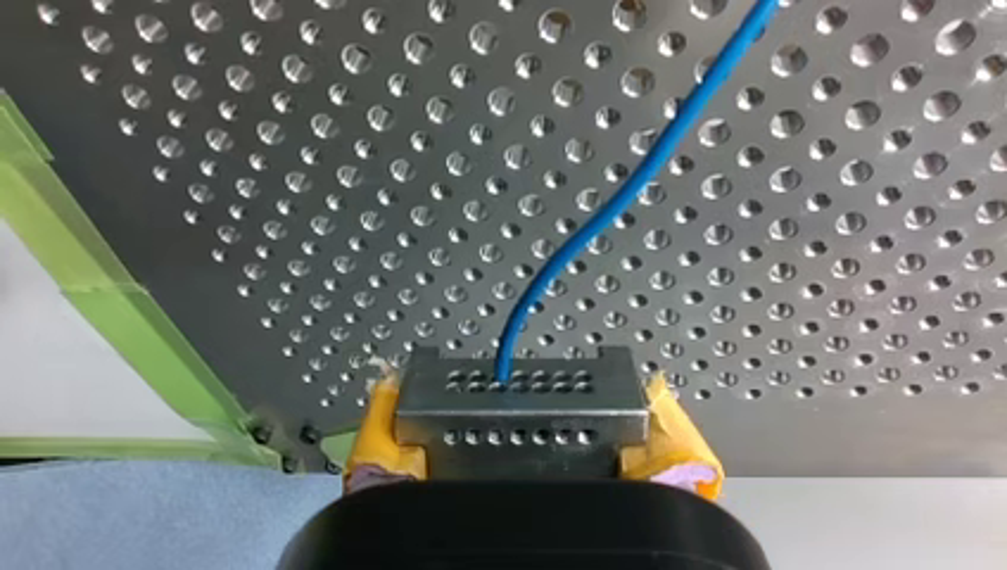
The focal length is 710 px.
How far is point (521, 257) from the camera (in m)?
0.267
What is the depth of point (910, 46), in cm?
18.9
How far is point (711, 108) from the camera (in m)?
0.211
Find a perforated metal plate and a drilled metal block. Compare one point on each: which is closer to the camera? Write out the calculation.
Perforated metal plate: at (338, 160), depth ≈ 24.5 cm
Drilled metal block: at (547, 423), depth ≈ 11.3 cm
Compare the depths: 11.3 < 24.5
Answer: drilled metal block
